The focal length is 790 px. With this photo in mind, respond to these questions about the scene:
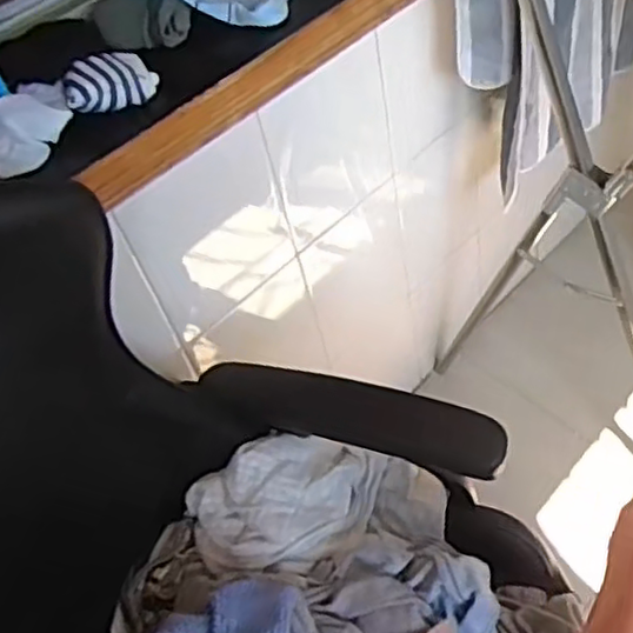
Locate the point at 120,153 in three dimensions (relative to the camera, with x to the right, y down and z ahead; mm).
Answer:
(-192, -162, 794)

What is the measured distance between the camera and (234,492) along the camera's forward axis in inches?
36.51

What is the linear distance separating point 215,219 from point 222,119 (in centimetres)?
71.2

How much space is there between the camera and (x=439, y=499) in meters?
0.971

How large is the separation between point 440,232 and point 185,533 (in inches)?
26.04

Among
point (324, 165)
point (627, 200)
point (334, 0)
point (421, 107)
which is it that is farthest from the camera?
point (324, 165)

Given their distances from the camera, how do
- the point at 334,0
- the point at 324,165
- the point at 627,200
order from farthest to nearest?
1. the point at 324,165
2. the point at 627,200
3. the point at 334,0

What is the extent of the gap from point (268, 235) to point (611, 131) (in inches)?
29.85

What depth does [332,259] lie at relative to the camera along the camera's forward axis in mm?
1646

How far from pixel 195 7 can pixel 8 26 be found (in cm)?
19.9

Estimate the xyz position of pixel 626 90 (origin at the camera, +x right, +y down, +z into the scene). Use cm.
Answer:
(65.1, -47.6, 156.8)

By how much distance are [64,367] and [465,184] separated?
77.1 cm

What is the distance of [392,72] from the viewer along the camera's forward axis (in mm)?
1027

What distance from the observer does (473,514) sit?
965 mm

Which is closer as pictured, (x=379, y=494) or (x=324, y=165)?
(x=379, y=494)

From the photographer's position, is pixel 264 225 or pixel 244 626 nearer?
pixel 244 626

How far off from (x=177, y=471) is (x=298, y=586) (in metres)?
0.191

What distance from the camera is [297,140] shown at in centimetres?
158.9

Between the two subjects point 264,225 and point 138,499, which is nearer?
point 138,499

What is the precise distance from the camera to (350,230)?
144.5 cm

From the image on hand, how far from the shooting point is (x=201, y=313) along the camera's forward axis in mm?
1330

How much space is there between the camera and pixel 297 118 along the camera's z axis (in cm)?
153.7

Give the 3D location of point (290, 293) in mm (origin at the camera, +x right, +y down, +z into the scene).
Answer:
(-54, -50, 1680)
